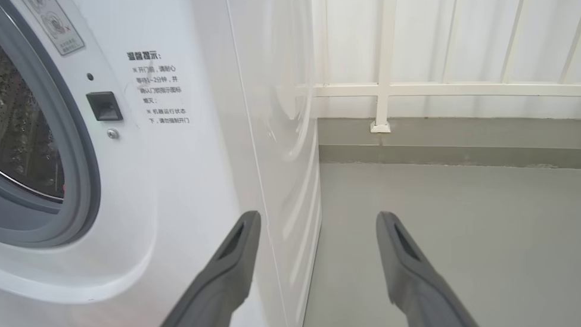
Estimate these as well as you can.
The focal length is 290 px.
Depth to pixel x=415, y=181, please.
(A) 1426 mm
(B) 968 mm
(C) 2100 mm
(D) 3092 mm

(B) 968 mm

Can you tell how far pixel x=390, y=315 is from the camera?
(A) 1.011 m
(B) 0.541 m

(B) 0.541 m

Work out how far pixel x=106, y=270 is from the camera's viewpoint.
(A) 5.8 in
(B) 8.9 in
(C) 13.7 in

(C) 13.7 in

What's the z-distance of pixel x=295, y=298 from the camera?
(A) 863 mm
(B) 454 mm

(B) 454 mm

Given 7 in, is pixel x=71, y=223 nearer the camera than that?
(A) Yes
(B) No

(B) No

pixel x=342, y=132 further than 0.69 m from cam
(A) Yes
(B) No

(A) Yes

